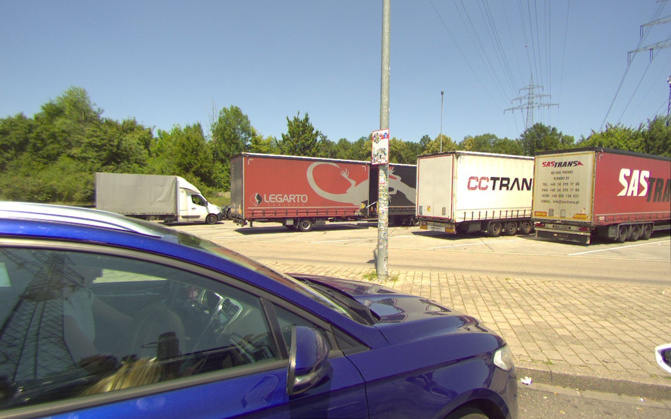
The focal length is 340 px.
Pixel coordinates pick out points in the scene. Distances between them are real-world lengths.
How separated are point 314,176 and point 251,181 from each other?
11.7 ft

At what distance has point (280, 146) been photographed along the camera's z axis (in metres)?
46.8

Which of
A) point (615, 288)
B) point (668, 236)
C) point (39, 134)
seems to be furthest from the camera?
point (39, 134)

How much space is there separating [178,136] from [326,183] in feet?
80.8

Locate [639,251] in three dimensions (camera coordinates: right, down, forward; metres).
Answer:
(11.06, 1.40, 12.61)

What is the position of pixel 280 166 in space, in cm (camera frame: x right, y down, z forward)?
(-307, -233, 1827)

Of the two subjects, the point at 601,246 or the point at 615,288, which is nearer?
the point at 615,288

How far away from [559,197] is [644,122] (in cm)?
3171

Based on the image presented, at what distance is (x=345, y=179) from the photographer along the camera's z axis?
66.8ft

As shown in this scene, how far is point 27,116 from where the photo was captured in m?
41.9

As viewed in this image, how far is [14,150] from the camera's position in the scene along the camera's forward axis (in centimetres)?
3754

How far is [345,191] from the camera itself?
20381mm

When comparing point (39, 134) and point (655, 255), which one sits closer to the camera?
point (655, 255)

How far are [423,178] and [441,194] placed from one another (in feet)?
4.76

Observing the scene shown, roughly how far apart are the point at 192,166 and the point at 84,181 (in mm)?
9722

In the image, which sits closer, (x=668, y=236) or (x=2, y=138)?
(x=668, y=236)

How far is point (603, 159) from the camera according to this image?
48.2 feet

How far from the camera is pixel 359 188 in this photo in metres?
20.9

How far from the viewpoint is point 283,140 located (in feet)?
153

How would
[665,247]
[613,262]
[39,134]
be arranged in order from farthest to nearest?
[39,134] → [665,247] → [613,262]

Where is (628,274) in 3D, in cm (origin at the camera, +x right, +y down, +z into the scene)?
(652, 136, 774)

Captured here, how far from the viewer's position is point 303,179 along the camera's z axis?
18979 mm

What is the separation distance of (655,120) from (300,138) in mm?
38924
